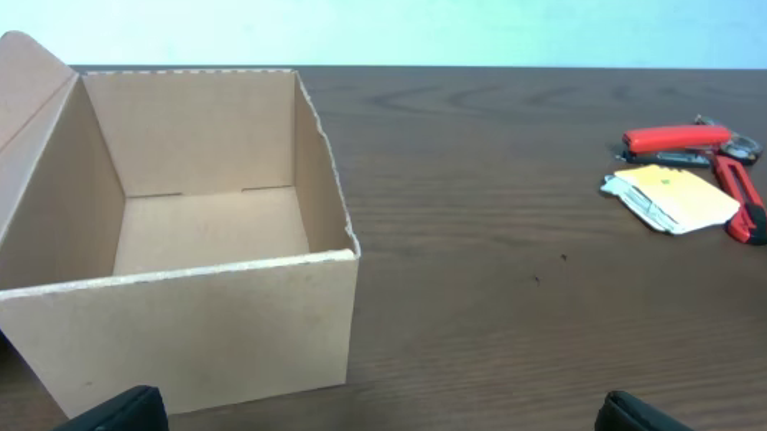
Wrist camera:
### For the slowest grab of the box at (134,219), should the gripper parked at the right or left edge of the picture be used?
A: left B: right
B

### Seen through the back of a slide of this image, which side holds the notepad, right or left?
A: right B: left
B

### Cropping away the half of the image without the notepad, which half would be kept, right or left?
A: left B: right
B

